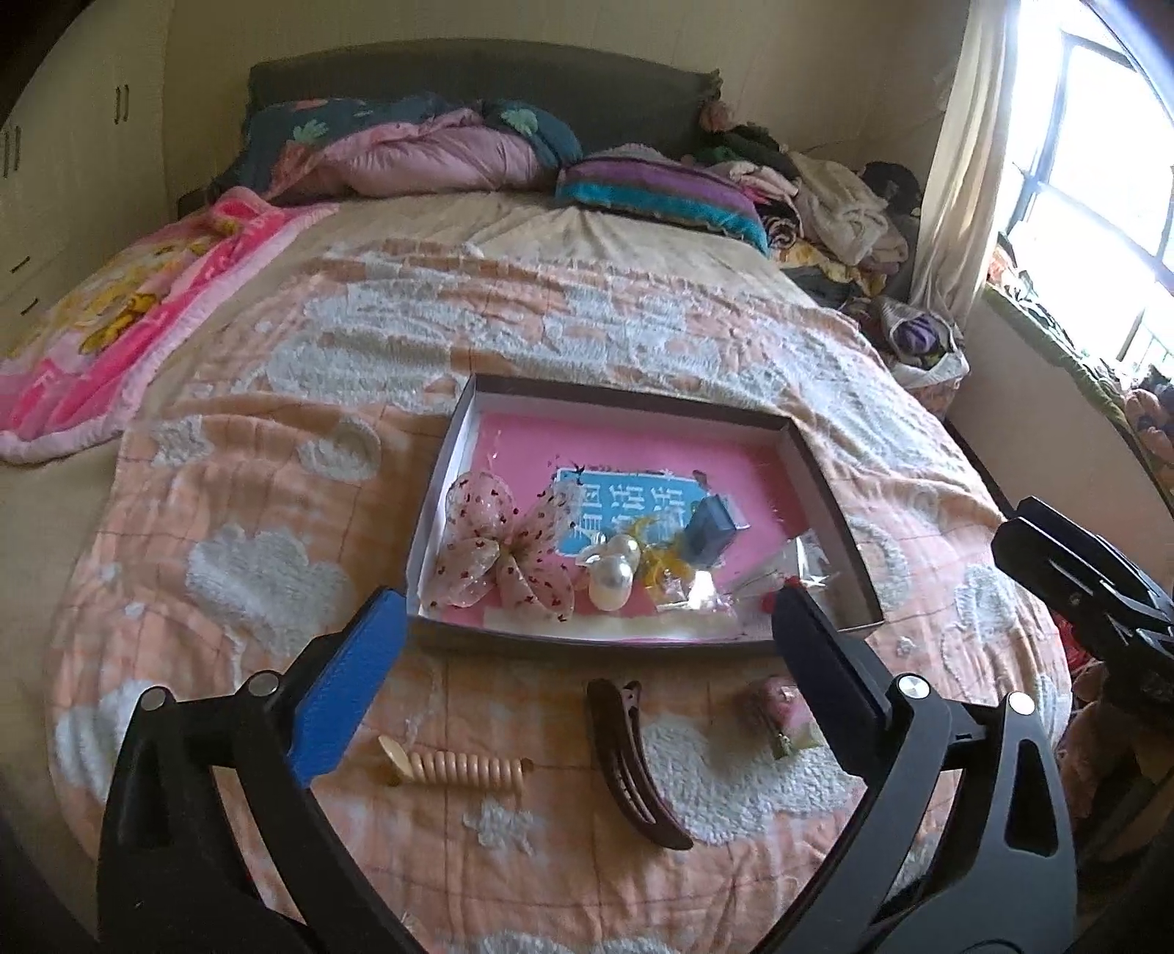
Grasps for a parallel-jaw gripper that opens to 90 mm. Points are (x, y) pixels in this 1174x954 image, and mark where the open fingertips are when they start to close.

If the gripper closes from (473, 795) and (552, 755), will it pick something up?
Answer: No

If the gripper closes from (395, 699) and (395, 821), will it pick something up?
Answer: Yes

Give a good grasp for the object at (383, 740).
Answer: [[435, 712], [439, 826]]

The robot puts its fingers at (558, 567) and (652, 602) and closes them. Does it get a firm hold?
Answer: Yes

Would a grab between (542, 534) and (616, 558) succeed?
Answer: No

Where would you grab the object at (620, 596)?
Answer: [[568, 567], [644, 591]]

